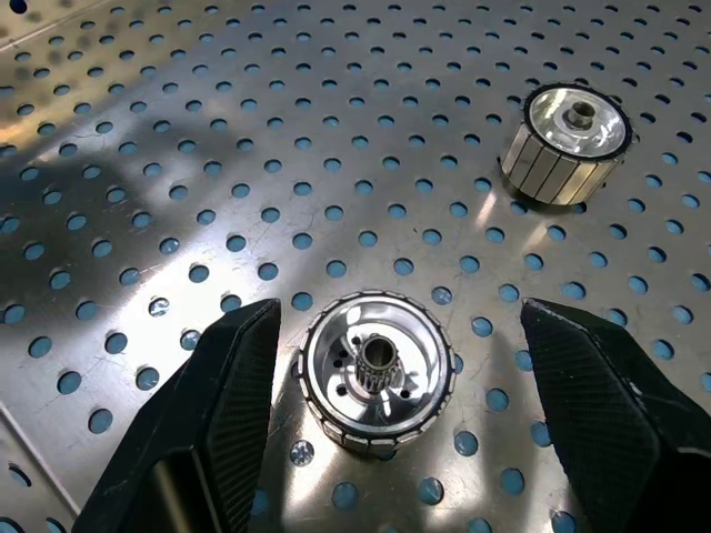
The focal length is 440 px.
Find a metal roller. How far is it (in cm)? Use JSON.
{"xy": [573, 136], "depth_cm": 13.7}
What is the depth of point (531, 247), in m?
0.146
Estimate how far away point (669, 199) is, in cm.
15.8
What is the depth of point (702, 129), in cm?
17.6
